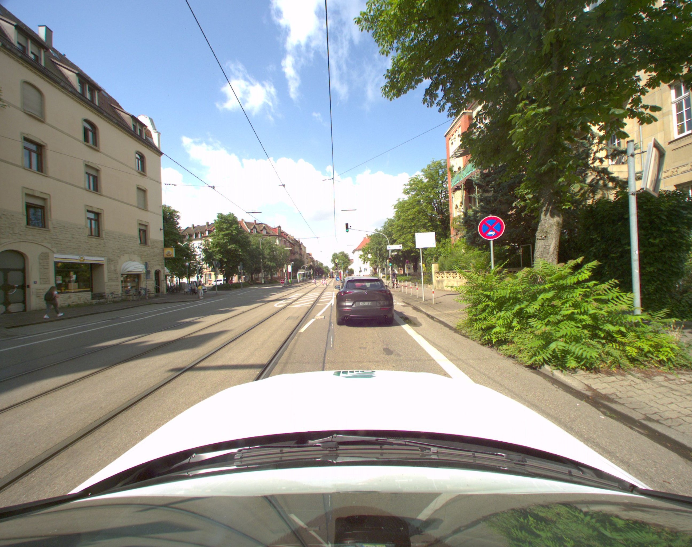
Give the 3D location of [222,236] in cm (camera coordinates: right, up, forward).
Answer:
(-2188, 602, 4424)

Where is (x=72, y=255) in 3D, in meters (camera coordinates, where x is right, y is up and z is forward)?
(-19.45, 1.16, 18.08)

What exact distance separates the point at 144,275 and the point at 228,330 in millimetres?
23752

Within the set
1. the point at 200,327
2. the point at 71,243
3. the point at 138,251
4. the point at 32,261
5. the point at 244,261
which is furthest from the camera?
the point at 244,261

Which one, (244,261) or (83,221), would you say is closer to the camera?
(83,221)

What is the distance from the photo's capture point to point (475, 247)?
1123cm

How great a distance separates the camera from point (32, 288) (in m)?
15.6

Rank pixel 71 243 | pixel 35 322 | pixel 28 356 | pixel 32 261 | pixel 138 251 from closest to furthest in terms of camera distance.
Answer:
pixel 28 356 → pixel 35 322 → pixel 32 261 → pixel 71 243 → pixel 138 251

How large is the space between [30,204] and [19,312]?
6.47 meters

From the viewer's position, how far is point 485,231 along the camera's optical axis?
22.0 ft

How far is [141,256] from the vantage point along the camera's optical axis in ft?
80.8

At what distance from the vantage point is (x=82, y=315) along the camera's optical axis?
14187 millimetres

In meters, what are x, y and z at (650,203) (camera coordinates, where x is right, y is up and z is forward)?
(7.16, 1.61, 6.19)

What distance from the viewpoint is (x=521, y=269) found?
17.4ft

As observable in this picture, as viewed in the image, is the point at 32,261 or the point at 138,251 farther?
the point at 138,251

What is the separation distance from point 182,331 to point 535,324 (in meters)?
9.15

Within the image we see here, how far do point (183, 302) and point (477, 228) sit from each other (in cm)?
2311

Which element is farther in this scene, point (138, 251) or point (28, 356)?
point (138, 251)

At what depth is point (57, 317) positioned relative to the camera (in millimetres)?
13359

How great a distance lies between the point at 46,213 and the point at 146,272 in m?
7.98

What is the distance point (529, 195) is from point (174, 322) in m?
12.1

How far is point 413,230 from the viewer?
104 ft

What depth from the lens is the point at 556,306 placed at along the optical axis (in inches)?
173
